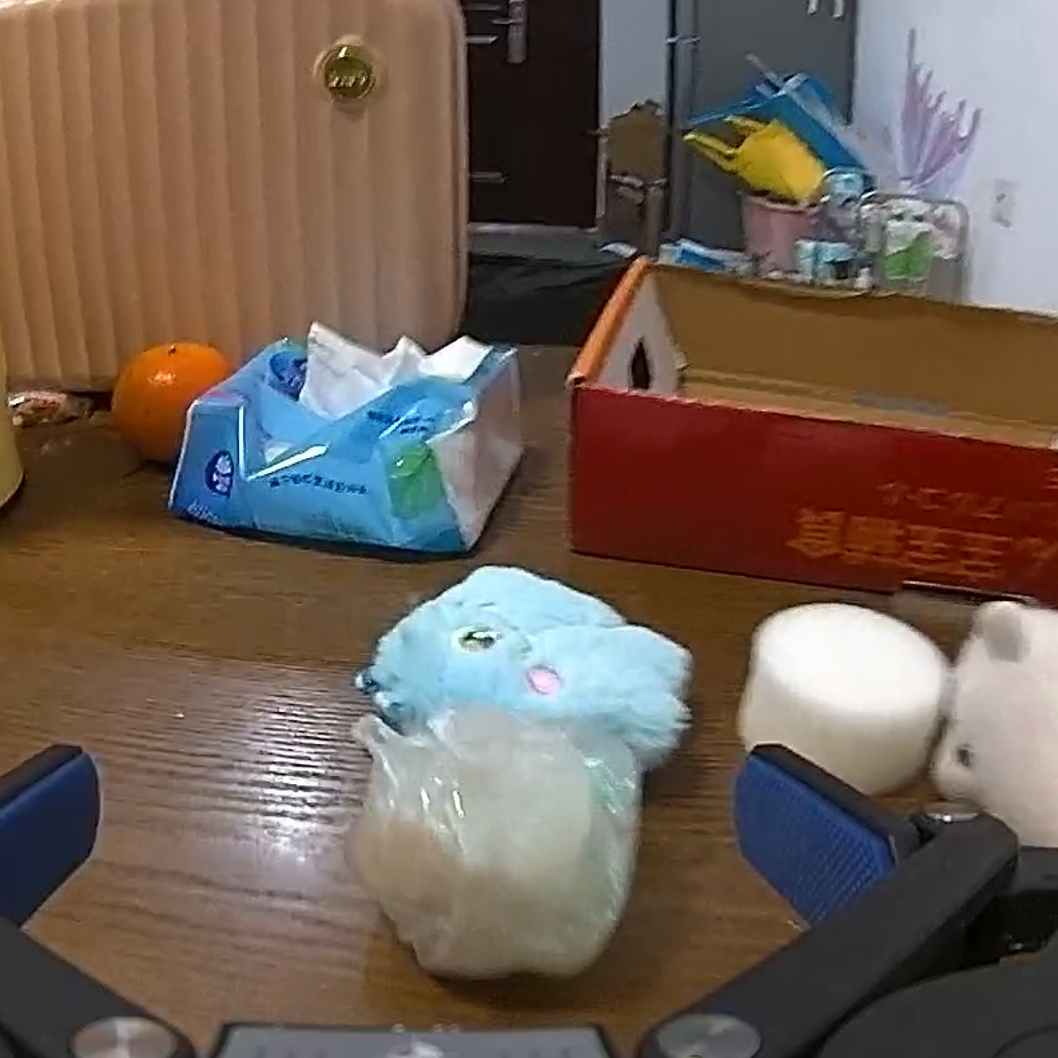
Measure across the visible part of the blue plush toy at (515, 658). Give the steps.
Real span ≈ 8.8 cm
Opposite edges: (384, 638), (686, 685)
Span in the image = √((686 − 384)² + (685 − 638)²) = 306 px
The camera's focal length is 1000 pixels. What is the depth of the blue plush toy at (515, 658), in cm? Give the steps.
Distance from the camera = focal length × real span ÷ span in the image = 1000 × 8.8 ÷ 306 = 28.8 cm
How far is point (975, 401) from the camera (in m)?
0.52
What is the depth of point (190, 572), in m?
0.39
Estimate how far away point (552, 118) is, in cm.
446.4
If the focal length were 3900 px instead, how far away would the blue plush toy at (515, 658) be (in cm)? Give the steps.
Distance from the camera = focal length × real span ÷ span in the image = 3900 × 8.8 ÷ 306 = 112.2 cm
